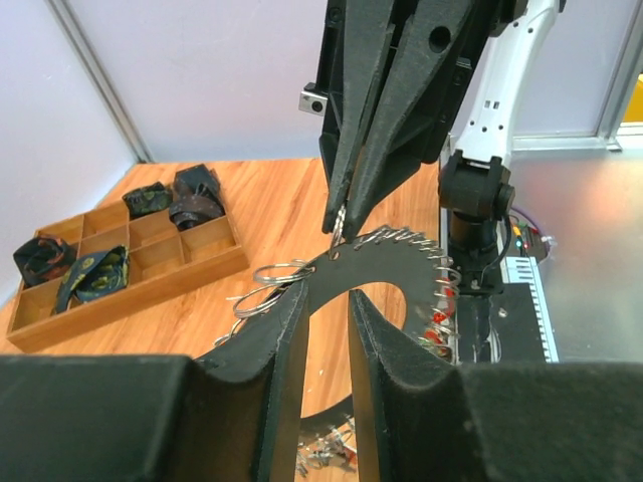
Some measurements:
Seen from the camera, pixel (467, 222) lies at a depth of 53 cm.
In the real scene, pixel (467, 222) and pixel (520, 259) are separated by 10 cm, point to point.
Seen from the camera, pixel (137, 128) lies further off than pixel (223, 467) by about 88 cm.
